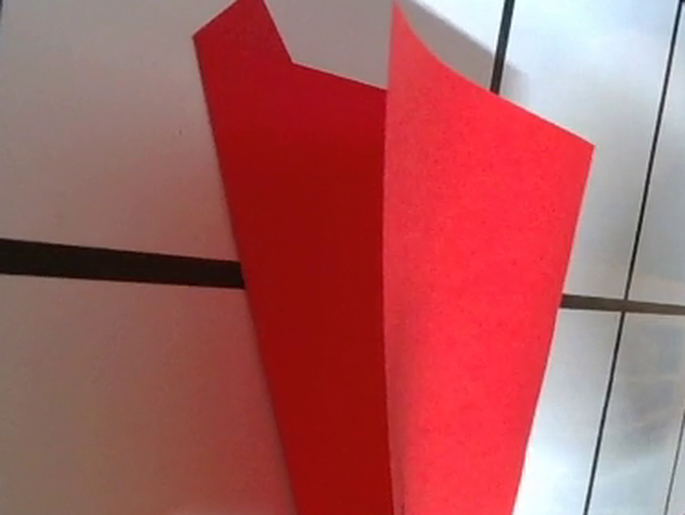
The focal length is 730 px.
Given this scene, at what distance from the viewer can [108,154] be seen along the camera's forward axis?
0.090 meters

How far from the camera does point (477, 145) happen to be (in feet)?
0.424

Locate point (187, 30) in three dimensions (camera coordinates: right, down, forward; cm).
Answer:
(-2.0, -2.9, 9.5)

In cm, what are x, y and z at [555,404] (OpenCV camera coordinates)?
(6.0, 4.1, 19.8)

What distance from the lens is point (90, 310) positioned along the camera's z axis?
0.091 meters

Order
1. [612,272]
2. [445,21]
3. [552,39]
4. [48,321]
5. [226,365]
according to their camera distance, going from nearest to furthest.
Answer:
1. [48,321]
2. [226,365]
3. [445,21]
4. [552,39]
5. [612,272]

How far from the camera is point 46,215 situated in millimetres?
85

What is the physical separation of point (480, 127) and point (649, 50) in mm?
111

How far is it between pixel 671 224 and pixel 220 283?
0.650ft

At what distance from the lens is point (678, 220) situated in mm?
257

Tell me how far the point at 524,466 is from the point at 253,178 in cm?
12.5

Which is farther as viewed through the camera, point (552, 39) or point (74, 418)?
point (552, 39)

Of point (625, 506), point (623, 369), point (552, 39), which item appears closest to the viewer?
point (552, 39)

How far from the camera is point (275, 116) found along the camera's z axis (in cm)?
10.4

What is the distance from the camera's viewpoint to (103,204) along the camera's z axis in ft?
0.295

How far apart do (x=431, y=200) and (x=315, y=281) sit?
0.026 m

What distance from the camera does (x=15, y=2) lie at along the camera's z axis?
0.079m

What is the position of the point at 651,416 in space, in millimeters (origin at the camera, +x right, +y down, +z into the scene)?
(118, 61, 266)

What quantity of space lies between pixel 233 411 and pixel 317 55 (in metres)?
0.056

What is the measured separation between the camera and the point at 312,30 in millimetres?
111

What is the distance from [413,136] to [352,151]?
0.043 ft

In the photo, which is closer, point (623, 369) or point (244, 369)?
point (244, 369)

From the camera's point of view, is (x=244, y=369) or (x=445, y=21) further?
(x=445, y=21)
